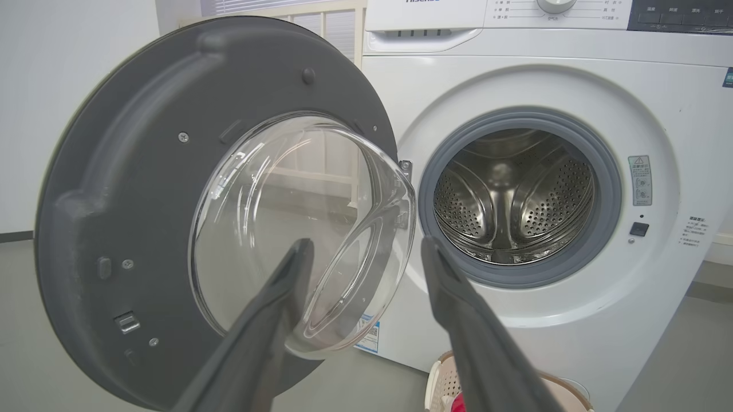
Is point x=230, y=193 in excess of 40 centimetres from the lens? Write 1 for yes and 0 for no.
0

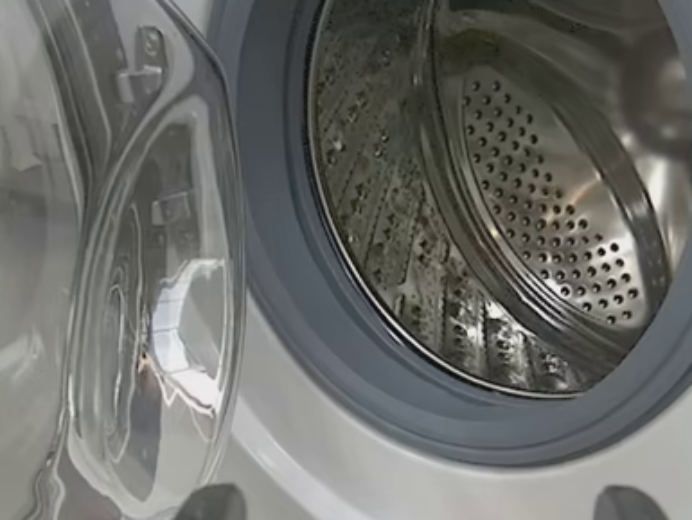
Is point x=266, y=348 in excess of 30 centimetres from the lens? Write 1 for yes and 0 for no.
1

